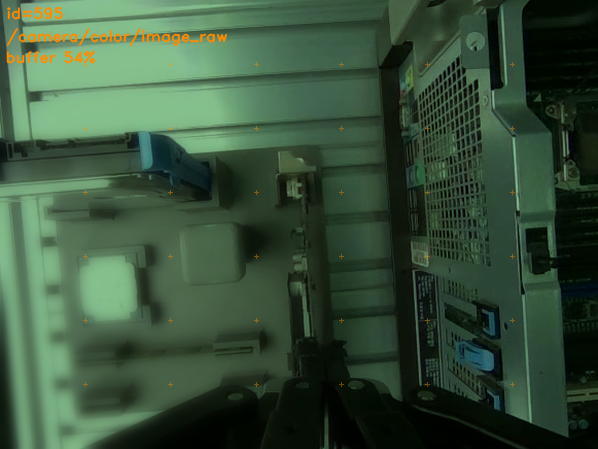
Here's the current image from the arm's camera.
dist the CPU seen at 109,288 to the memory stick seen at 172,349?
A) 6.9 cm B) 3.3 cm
A
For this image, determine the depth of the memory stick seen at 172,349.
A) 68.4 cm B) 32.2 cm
B
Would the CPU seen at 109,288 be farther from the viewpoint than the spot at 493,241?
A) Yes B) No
A
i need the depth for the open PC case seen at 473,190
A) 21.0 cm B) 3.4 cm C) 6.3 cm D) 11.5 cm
A
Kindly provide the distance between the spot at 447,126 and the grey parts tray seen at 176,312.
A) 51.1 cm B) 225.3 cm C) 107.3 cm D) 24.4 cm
D
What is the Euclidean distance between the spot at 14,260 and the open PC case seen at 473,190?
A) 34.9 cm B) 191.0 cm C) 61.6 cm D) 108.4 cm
A
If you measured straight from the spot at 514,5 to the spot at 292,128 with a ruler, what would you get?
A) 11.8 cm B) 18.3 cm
B
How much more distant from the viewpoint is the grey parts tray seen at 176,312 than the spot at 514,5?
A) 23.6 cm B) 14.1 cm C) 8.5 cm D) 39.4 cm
B
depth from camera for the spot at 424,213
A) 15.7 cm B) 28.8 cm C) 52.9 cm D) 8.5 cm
B
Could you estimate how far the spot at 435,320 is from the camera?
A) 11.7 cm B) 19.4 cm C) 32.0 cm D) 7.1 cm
C
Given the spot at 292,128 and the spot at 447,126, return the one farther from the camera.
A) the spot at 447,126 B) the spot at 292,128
B
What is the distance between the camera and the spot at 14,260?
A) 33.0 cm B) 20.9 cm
A
